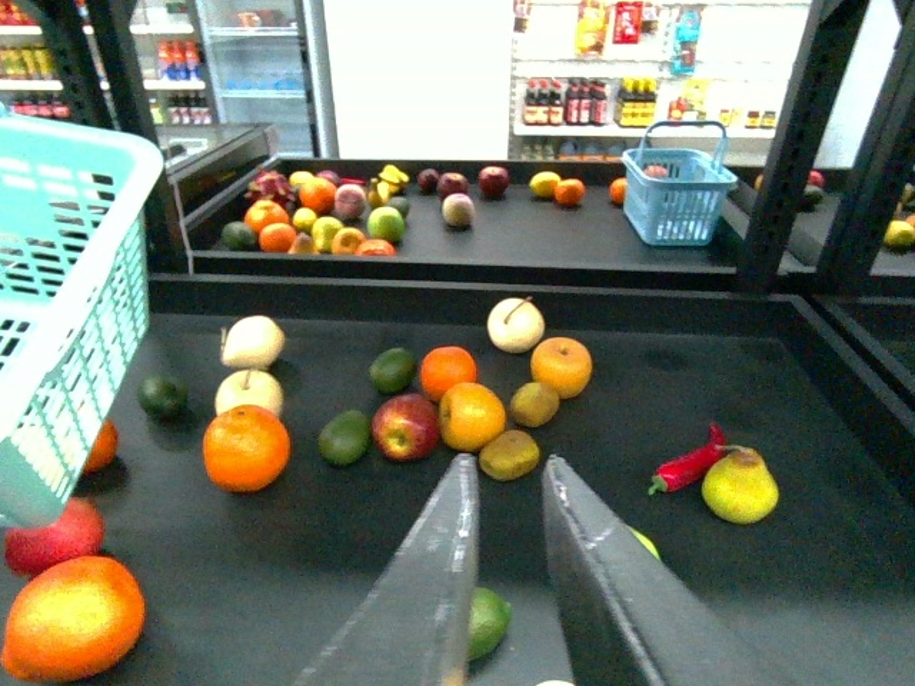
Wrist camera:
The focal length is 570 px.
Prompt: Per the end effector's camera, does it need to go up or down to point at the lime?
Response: The gripper should go down.

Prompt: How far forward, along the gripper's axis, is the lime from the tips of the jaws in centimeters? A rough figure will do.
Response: About 22 cm, forward only.

